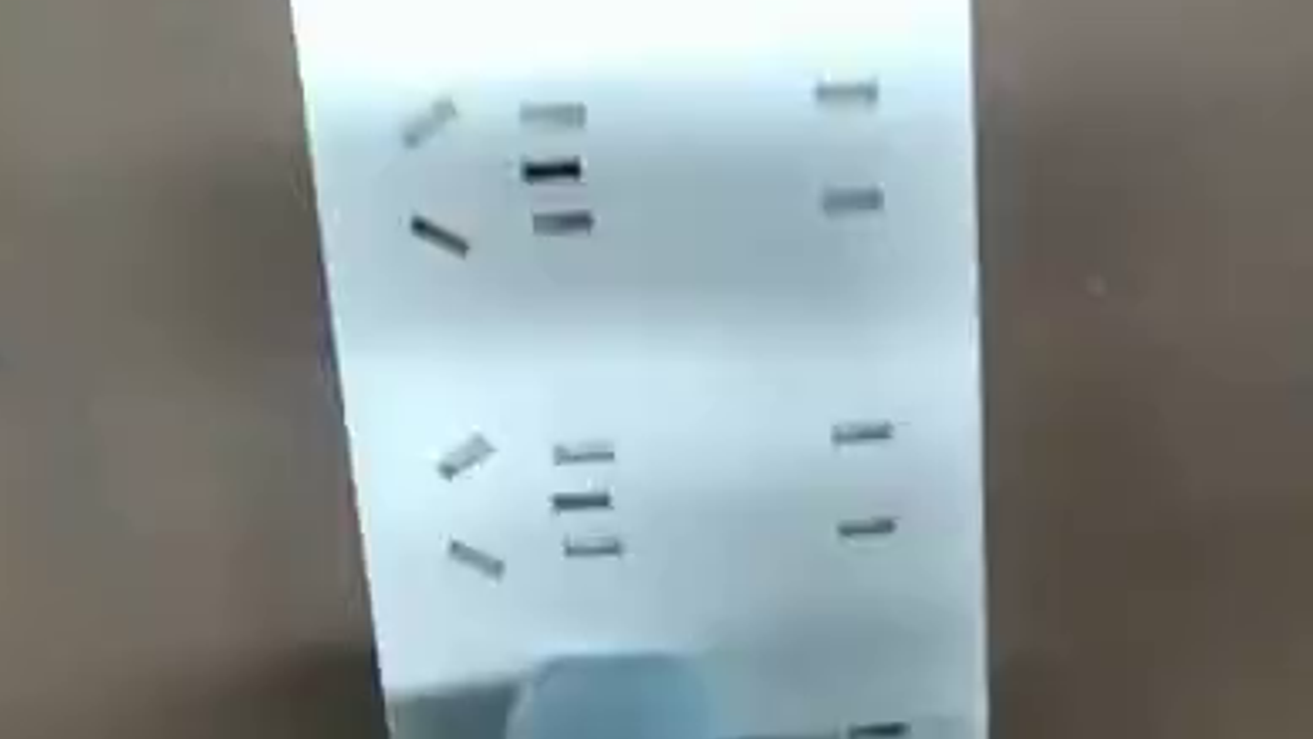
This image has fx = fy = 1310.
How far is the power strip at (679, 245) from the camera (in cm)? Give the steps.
Real size ~ 7.9 cm
Endpoints: (327, 260), (975, 234)
Apparent size = sqrt((975 - 327)**2 + (260 - 234)**2) = 649 px
Depth = focal length * real size / apparent size = 1310 * 7.9 / 649 = 15.9 cm
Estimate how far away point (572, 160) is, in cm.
15.7
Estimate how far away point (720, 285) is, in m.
0.160
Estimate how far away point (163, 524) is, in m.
0.188
